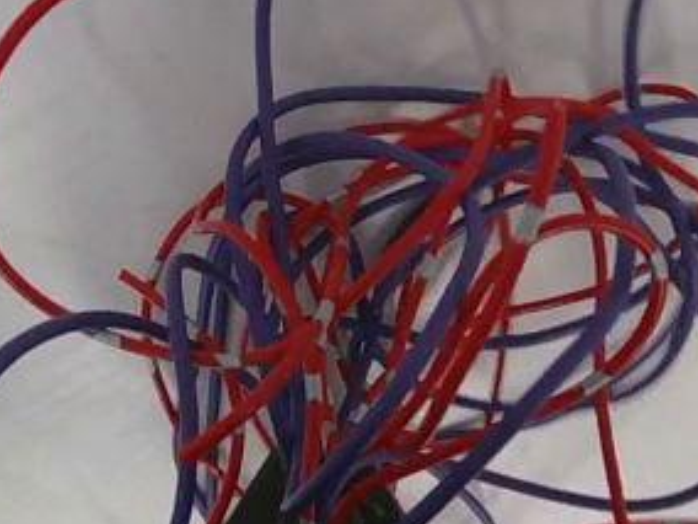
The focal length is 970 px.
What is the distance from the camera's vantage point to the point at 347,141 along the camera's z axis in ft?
0.413

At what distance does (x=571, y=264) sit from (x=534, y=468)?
0.040 meters

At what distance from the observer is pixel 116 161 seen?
0.133 m

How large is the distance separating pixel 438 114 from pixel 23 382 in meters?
0.074

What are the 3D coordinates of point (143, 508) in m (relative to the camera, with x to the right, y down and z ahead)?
(-0.035, 0.042, 0.159)

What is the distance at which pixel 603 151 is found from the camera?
0.133 m

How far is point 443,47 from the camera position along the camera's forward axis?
5.26 inches

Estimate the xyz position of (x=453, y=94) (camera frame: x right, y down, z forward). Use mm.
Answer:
(14, -22, 132)

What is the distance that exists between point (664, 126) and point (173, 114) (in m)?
0.070

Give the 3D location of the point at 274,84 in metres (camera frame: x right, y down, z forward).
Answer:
(-0.010, -0.023, 0.132)

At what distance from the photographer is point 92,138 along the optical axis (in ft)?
0.432

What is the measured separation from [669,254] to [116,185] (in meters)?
0.081

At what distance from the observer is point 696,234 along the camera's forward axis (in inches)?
5.65

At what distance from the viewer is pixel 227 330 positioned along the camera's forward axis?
14.0 centimetres

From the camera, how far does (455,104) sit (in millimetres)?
134

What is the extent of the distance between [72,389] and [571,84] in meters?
0.087

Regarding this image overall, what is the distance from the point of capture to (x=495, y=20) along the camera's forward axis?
0.438ft

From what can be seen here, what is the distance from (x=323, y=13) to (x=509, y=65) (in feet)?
0.088
